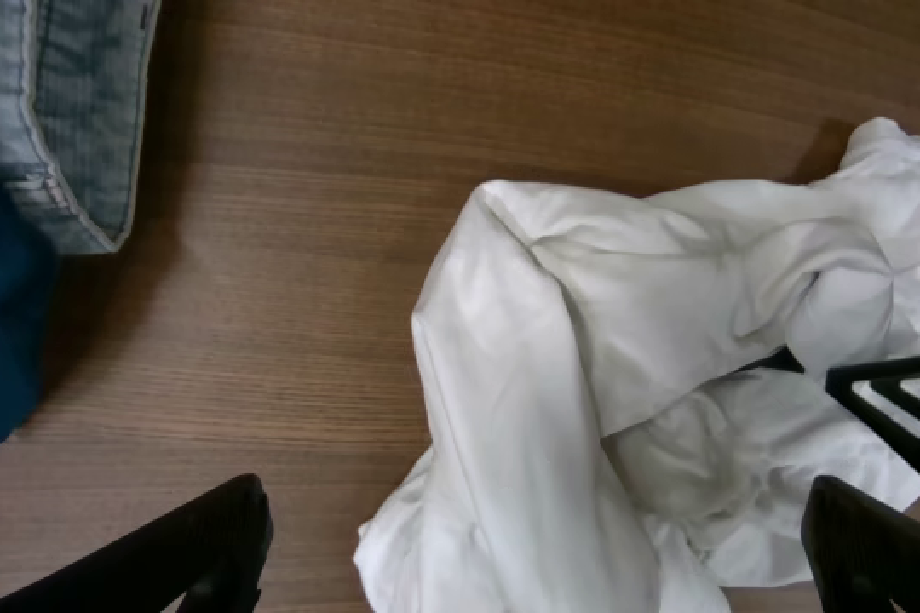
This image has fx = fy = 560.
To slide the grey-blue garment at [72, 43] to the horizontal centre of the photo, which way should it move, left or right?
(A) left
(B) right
B
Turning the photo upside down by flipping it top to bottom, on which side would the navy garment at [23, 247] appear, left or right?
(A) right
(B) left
B
